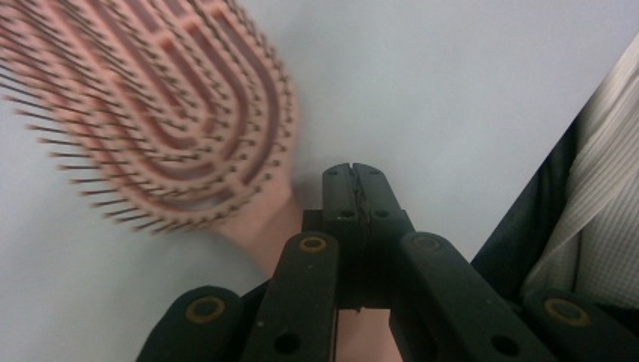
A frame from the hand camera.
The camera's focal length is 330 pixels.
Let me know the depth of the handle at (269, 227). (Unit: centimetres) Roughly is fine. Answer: Roughly 10cm.
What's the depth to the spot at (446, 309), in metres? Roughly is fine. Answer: Roughly 0.05m.
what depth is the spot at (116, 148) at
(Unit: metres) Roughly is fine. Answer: Roughly 0.09m.
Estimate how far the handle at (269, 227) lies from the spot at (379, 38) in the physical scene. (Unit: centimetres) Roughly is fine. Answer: Roughly 8cm.
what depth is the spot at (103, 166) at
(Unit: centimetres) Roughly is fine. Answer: Roughly 10cm.
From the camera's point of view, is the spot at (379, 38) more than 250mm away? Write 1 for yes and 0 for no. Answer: 0
